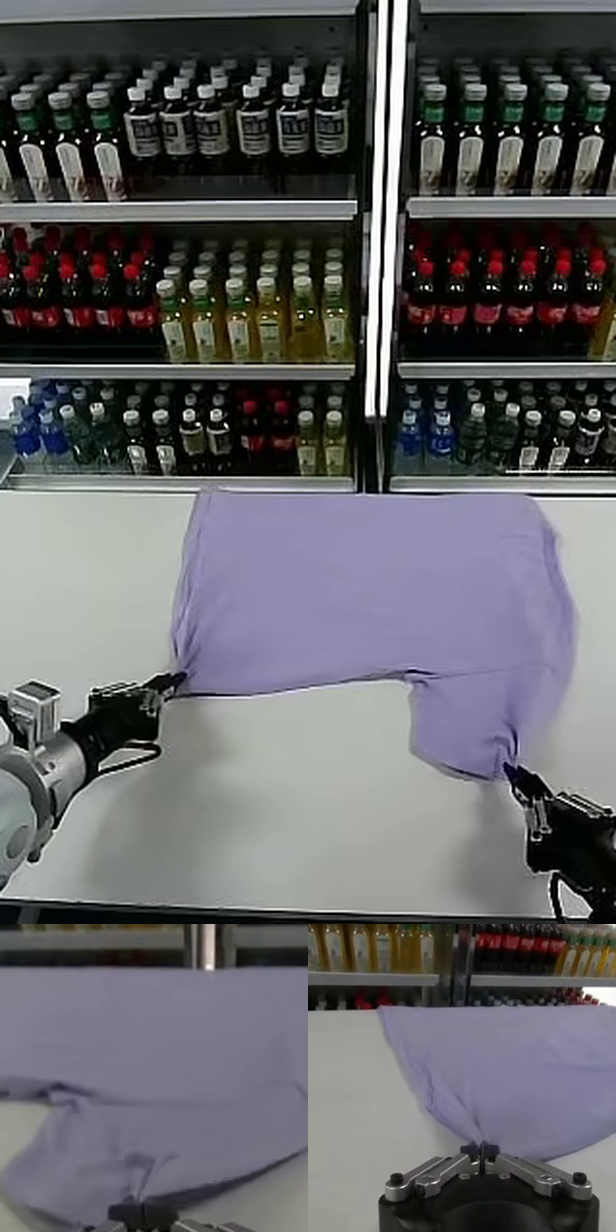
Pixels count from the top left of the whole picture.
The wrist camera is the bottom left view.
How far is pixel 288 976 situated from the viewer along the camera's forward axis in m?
0.590

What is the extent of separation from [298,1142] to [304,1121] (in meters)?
0.025

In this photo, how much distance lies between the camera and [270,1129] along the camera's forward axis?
0.337 metres

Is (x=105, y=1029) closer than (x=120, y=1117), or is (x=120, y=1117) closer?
(x=120, y=1117)

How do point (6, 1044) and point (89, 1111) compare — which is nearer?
point (89, 1111)

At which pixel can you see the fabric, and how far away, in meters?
(125,1050), 0.452 meters

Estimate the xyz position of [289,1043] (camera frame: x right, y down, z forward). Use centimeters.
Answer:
(12.0, -3.0, 44.5)

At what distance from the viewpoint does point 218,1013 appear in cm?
51.1

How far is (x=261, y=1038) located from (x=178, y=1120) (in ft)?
0.488

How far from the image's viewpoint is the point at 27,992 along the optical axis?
1.972 feet

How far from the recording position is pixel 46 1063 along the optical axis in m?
0.435

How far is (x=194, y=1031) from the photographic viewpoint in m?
0.478

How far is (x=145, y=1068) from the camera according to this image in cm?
41.9

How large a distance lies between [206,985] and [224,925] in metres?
0.575

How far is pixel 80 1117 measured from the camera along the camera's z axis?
14.08 inches

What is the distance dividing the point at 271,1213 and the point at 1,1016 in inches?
15.22

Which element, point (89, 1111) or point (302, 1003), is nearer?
point (89, 1111)

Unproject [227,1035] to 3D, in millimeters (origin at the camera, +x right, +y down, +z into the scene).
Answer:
(67, -39, 464)
